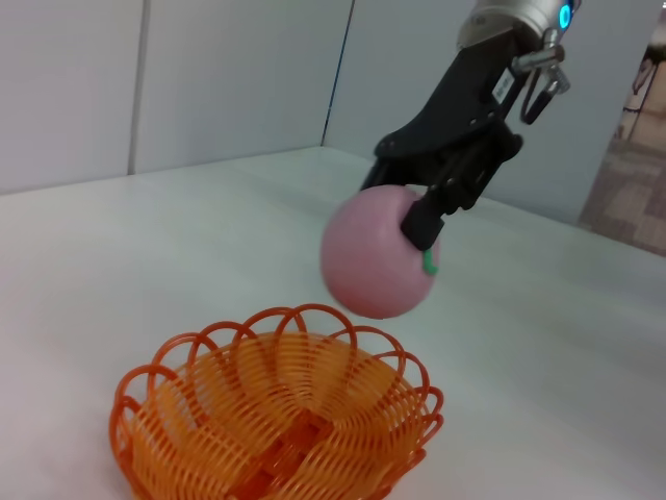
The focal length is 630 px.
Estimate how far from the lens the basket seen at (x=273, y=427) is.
Approximately 0.298 metres
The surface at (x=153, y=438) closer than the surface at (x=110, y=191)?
Yes
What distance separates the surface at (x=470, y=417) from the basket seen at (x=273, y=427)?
Approximately 0.124 metres
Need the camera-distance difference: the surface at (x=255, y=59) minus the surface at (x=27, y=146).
Approximately 0.210 metres
